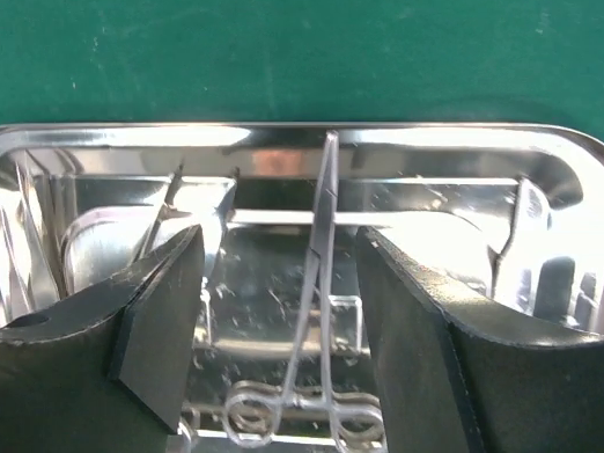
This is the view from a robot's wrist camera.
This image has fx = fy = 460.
The left/right displacement of the steel tray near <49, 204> relative to the tool tip is 9.0cm left.
Along the tool axis, the steel tray sits beyond the tool tip by 2.4cm.
In this image, the depth of the scissors near <255, 407> is roughly 19.1cm.
